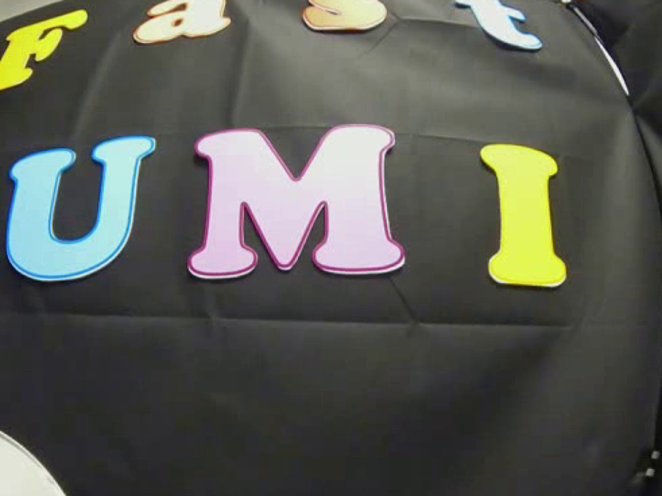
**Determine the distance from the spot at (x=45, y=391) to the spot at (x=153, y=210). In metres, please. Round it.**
I get 0.41m.

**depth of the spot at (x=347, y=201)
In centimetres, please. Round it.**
Approximately 75cm.

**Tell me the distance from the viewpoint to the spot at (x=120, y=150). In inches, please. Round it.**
Depth: 30in.

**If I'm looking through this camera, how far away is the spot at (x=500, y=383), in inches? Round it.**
About 26in from the camera.

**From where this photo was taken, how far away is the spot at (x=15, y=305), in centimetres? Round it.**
66cm from the camera.

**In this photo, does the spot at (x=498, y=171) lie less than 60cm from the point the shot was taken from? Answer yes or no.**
no

